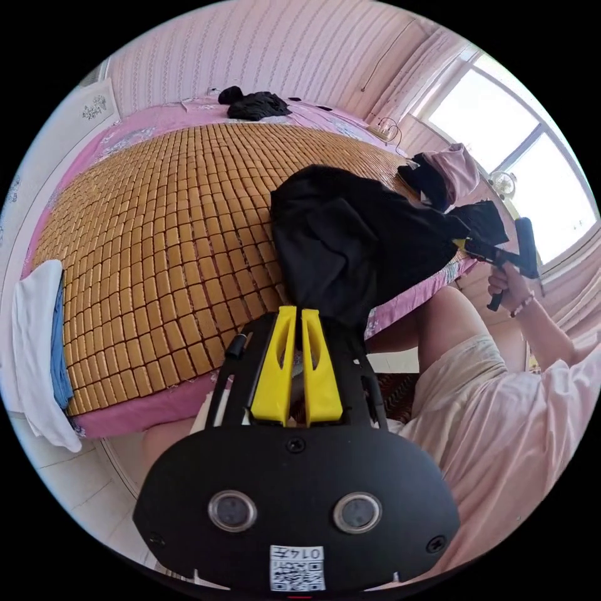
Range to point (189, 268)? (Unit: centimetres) approx. 22.2 centimetres
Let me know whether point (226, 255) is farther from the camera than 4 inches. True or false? true
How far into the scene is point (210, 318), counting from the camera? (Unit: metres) approx. 0.213 metres
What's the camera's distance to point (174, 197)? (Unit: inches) approx. 10.0 inches
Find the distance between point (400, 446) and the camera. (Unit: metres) approx. 0.043 metres
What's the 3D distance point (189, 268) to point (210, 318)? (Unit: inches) approx. 3.3 inches
